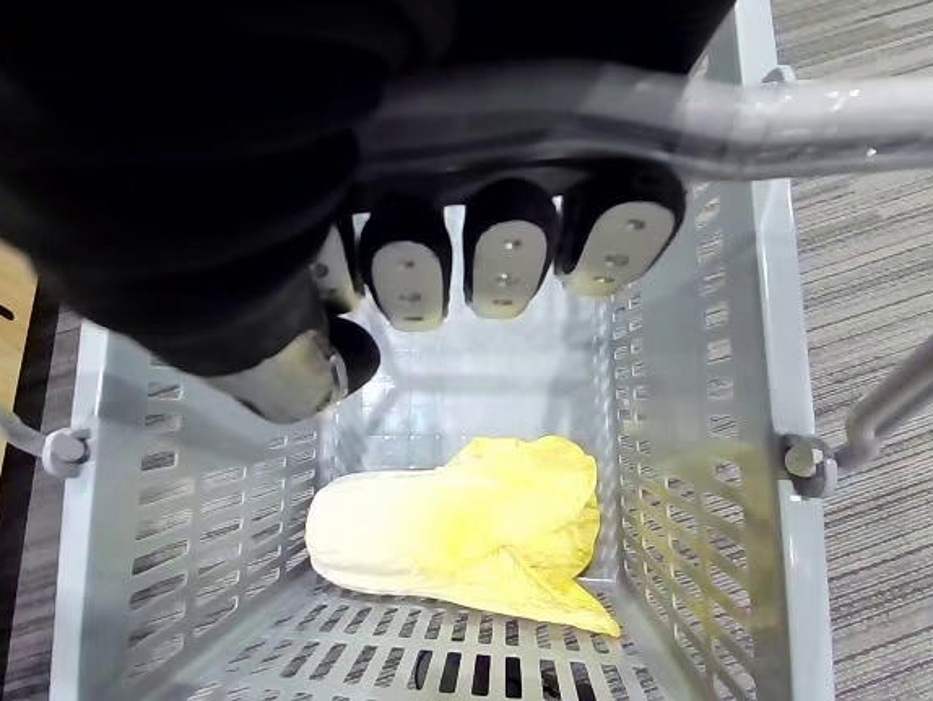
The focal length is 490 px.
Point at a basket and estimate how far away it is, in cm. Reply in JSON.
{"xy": [190, 596], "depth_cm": 23.2}
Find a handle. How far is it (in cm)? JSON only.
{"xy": [911, 384], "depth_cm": 13.6}
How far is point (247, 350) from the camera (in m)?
0.075
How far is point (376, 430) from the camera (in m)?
0.354
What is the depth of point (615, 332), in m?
0.328
